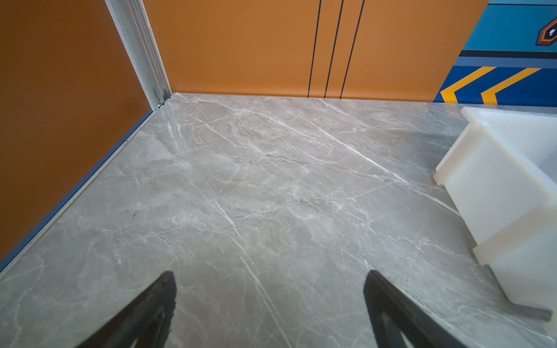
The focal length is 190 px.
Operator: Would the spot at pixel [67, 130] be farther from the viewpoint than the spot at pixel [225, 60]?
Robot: Nope.
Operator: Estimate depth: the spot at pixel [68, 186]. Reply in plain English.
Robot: Depth: 10.5 inches.
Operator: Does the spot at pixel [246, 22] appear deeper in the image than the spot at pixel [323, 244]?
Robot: Yep.
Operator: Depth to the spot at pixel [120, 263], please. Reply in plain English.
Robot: It's 6.8 inches away.
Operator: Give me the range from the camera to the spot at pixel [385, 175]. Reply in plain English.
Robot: Its depth is about 9.9 inches.
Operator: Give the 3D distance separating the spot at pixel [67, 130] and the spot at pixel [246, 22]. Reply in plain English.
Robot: Approximately 12.8 inches.
